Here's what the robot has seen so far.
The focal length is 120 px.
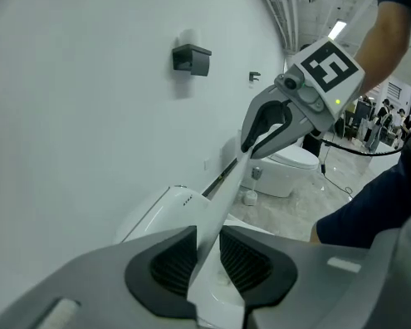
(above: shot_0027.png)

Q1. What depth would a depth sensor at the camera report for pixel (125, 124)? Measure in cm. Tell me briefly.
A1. 44.7 cm from the camera.

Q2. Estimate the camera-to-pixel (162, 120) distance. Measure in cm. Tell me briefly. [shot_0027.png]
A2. It's about 58.8 cm away.

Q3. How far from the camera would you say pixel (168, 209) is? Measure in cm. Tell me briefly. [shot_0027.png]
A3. The depth is 37.1 cm.

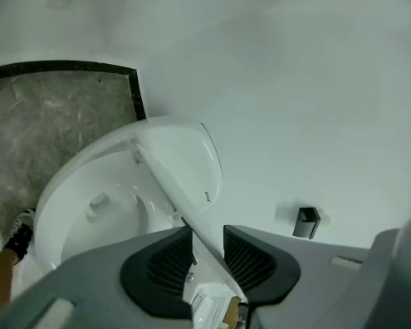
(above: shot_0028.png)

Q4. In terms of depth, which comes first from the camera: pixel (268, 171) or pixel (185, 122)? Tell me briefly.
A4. Pixel (185, 122).

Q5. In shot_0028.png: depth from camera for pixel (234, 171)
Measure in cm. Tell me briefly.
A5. Its depth is about 71.9 cm.

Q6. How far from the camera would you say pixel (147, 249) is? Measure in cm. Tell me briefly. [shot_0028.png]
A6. Somewhere near 5.8 cm.

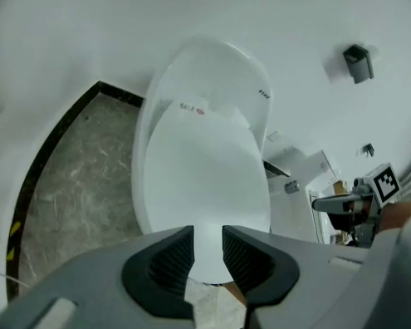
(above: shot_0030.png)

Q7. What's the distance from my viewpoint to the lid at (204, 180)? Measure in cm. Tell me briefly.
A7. The lid at (204, 180) sits about 26.7 cm away.

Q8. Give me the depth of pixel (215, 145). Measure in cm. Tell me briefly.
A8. Its depth is about 31.3 cm.

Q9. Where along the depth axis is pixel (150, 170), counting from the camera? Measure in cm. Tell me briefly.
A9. 21.4 cm from the camera.

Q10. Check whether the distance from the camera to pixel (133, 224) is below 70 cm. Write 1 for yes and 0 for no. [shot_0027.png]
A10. 1

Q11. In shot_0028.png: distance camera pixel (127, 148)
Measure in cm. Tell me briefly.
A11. Its depth is about 31.0 cm.

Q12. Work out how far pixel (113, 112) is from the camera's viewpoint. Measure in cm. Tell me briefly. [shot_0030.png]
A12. It's 65.7 cm away.

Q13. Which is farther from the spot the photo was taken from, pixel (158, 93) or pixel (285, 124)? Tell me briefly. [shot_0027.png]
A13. Pixel (158, 93) sits farther back.

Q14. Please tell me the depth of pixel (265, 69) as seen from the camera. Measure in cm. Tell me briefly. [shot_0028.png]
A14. I'd estimate 47.4 cm.

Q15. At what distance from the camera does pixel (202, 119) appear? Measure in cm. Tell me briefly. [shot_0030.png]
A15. It's about 31.3 cm away.

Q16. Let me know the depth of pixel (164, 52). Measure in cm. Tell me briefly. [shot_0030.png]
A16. About 48.6 cm.

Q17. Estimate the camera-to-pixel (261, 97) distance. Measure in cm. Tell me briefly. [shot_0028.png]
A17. About 53.3 cm from the camera.

